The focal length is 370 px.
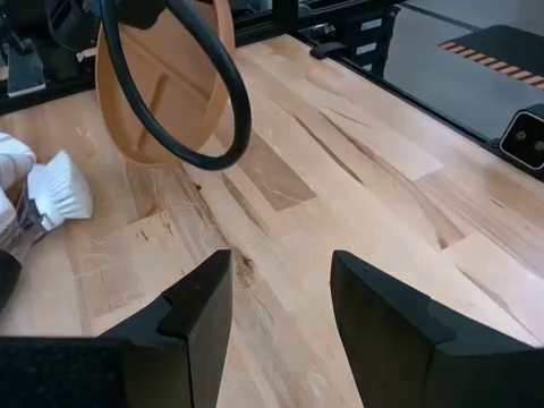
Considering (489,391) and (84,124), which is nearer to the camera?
(489,391)

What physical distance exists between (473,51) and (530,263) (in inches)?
86.43

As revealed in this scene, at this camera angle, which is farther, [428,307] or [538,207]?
[538,207]

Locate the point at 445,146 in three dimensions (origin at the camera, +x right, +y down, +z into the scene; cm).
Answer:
(18.1, -6.0, 40.1)

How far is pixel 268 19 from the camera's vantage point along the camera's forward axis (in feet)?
2.13

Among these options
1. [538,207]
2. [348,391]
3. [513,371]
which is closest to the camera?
[513,371]

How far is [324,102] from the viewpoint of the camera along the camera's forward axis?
18.56 inches

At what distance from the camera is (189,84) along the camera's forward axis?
0.31 meters

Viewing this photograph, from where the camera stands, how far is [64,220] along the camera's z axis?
332mm

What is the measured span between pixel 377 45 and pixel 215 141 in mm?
488

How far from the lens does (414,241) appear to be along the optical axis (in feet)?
1.02

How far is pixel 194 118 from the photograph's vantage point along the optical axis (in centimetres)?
30.9

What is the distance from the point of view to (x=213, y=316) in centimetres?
7.6

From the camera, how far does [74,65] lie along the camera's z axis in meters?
0.51

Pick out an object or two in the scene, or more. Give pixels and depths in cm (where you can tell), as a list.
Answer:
- wooden plate (168, 85): 32.6 cm
- black cable (238, 109)

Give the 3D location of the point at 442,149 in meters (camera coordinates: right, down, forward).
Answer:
(0.176, -0.057, 0.398)

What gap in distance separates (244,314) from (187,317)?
0.21 m

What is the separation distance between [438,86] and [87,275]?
77.38 inches
